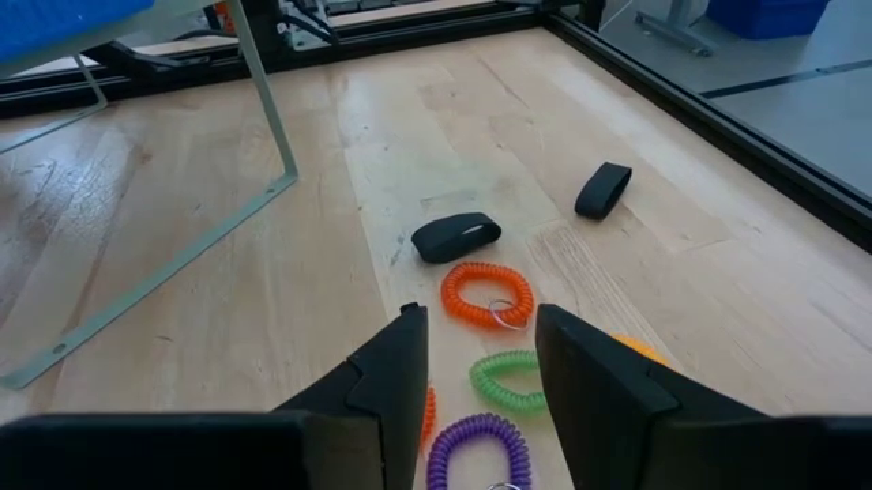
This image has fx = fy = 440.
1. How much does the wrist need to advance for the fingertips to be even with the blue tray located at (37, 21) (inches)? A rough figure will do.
4
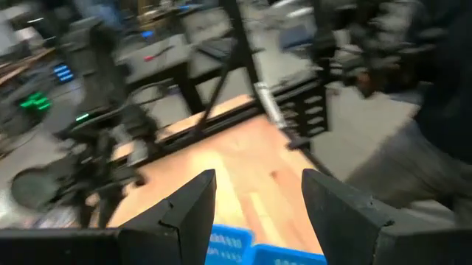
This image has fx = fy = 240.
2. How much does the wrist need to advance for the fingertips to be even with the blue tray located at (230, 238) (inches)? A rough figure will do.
4
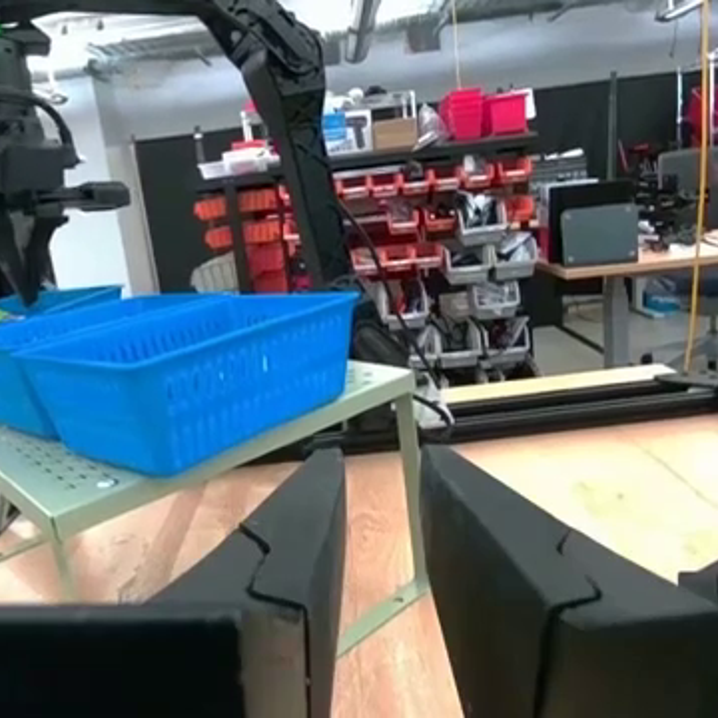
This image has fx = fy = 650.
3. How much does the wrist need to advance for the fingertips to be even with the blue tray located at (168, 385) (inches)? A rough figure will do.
6
